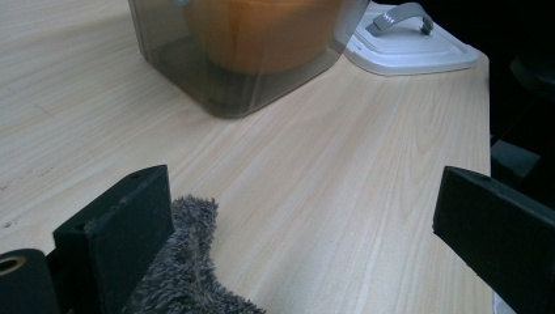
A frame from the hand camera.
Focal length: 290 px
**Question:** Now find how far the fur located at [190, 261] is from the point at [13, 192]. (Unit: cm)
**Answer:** 12.3 centimetres

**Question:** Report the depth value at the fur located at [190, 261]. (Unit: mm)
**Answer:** 118 millimetres

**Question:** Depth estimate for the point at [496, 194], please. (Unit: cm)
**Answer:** 6.3 centimetres

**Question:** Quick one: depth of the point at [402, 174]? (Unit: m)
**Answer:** 0.242 metres

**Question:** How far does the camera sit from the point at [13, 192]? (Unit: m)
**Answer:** 0.160 metres

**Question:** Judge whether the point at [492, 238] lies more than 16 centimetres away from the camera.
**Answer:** no

